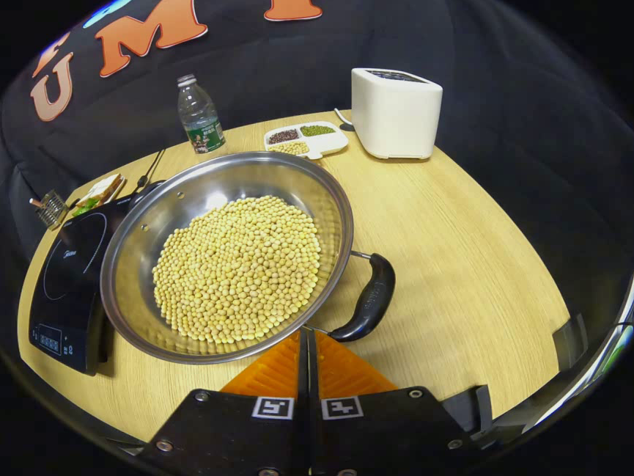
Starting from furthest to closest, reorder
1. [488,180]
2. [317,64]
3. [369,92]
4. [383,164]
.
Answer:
1. [488,180]
2. [317,64]
3. [383,164]
4. [369,92]

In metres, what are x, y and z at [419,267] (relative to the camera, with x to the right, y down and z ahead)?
(0.109, 0.036, 0.232)

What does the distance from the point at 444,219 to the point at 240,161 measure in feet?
0.903

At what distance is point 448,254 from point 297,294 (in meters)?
0.173

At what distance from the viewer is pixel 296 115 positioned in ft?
1.940

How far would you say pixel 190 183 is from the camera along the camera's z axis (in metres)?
0.272

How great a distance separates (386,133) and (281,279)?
29.2 centimetres

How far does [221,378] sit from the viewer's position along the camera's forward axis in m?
0.168

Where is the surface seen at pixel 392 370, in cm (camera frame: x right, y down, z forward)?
(6.6, 12.9, 16.4)

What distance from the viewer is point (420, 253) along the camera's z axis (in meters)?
0.243

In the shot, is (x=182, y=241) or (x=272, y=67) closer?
(x=182, y=241)

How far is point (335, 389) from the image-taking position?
3.20 inches

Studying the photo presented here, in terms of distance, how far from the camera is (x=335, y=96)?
614 mm

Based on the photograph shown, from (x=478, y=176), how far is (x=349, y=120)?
0.503 m

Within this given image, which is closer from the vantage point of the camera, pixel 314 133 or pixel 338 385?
pixel 338 385

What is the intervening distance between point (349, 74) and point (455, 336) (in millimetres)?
772

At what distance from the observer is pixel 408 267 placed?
23.3 centimetres

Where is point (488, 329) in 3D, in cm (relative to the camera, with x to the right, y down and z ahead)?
(17.2, 10.4, 17.0)

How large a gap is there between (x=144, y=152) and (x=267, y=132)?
47.0 centimetres

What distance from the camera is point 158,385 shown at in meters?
0.151

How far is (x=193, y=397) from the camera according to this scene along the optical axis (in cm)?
5.9

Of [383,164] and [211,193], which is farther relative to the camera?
[383,164]

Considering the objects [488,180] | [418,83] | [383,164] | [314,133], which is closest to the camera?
[418,83]
